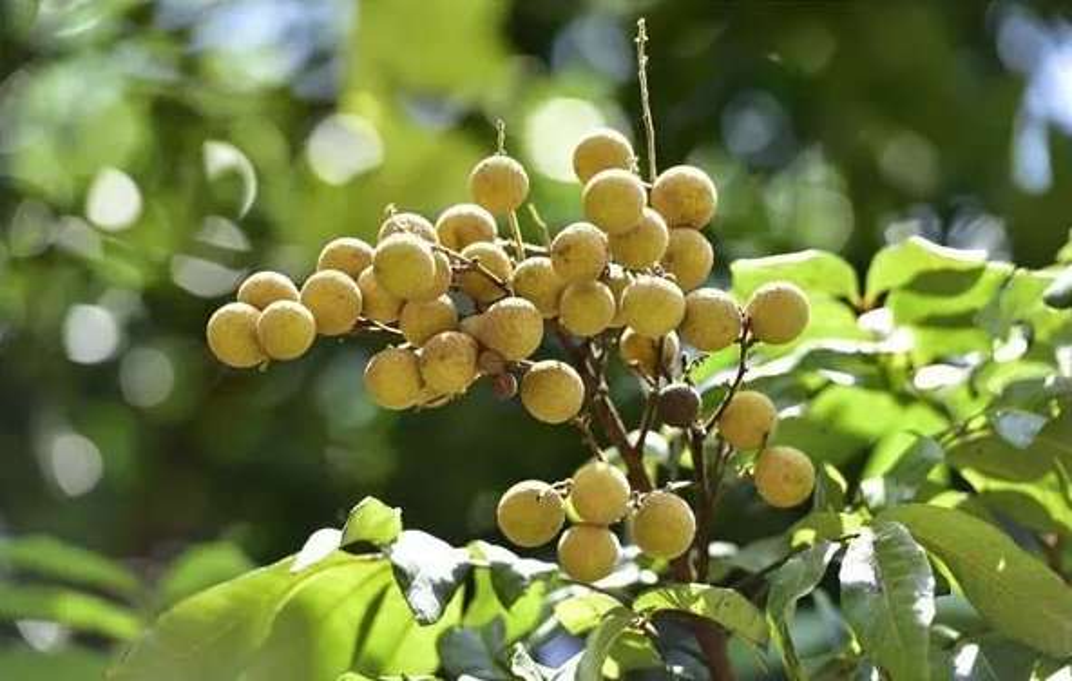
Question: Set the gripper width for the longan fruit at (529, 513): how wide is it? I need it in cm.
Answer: 2.5 centimetres

